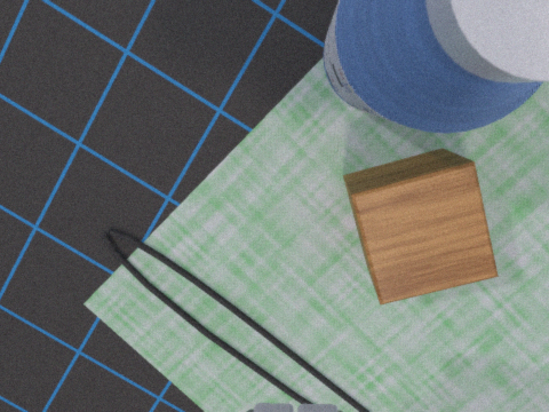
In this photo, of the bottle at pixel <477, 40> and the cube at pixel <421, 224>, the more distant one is the cube.
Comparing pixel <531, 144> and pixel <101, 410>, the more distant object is pixel <101, 410>.
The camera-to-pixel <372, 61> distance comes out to 107mm.
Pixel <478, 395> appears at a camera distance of 262mm.
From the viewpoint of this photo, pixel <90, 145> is 245mm away.
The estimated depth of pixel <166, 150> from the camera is 243mm.
